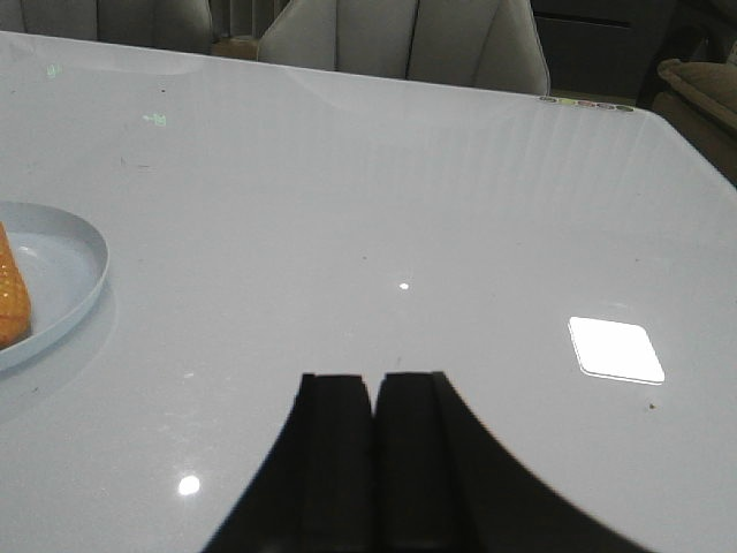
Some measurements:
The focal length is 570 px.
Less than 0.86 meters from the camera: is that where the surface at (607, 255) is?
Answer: Yes.
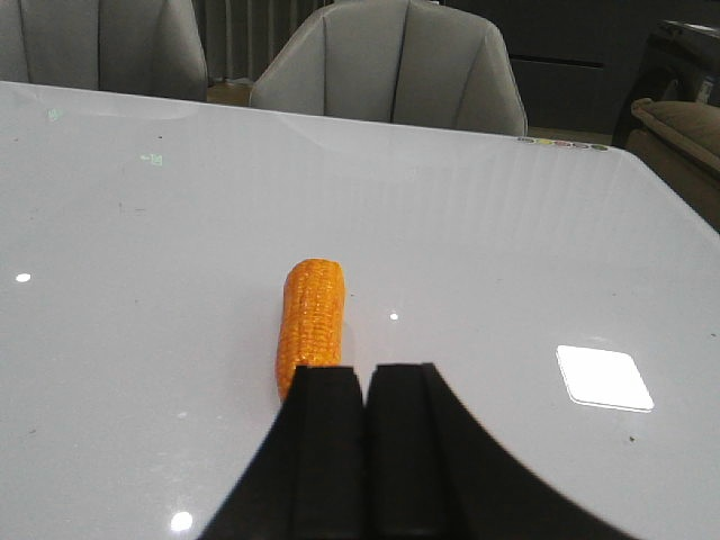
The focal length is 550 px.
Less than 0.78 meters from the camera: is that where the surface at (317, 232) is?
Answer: Yes.
